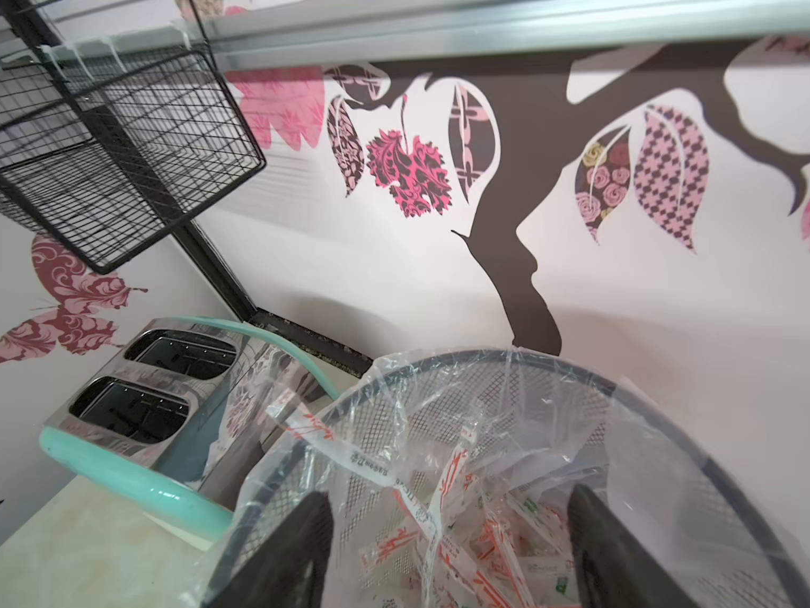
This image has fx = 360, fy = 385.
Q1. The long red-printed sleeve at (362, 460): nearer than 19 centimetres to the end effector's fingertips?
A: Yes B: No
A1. A: Yes

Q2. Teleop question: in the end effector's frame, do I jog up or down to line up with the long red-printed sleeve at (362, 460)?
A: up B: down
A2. B: down

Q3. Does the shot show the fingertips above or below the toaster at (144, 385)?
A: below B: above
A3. A: below

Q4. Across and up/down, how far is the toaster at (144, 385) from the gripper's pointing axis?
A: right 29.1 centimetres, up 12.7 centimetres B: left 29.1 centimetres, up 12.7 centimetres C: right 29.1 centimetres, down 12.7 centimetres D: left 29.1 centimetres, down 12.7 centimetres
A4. D: left 29.1 centimetres, down 12.7 centimetres

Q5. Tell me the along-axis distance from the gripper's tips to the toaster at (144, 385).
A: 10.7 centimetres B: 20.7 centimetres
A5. B: 20.7 centimetres

